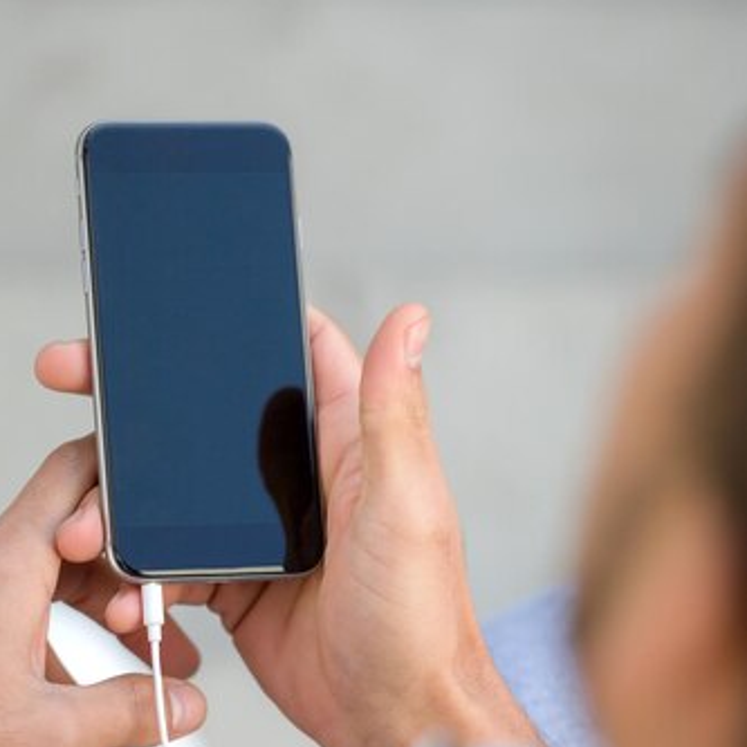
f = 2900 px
For the phone's metal frame, the width is 65 mm.
The real-world length of the phone's metal frame comes to approximately 141 mm.
The real width of the smartphone is roughly 65 mm.
Physically, the smartphone is about 140 mm in length.
